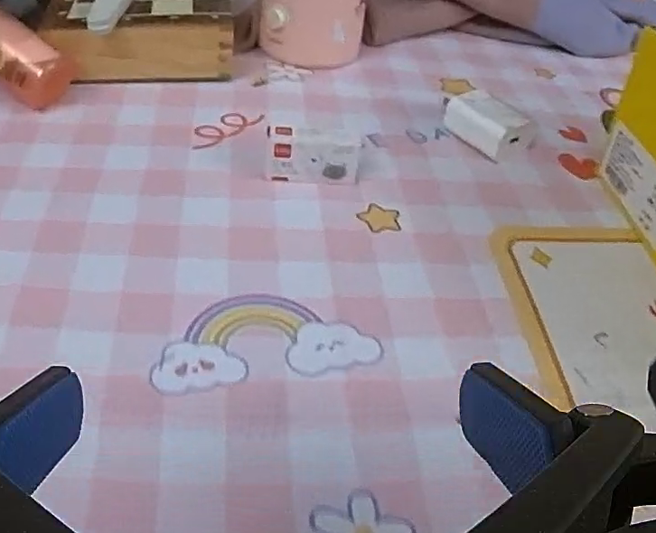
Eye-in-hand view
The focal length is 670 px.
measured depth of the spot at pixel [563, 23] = 23.7 in.
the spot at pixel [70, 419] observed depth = 4.9 in.
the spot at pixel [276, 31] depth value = 19.8 in.
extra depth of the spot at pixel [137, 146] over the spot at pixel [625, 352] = 3.2 in.
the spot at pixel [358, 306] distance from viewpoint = 13.0 in.
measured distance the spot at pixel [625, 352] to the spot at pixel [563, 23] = 15.7 in.
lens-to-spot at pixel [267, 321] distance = 12.4 in.
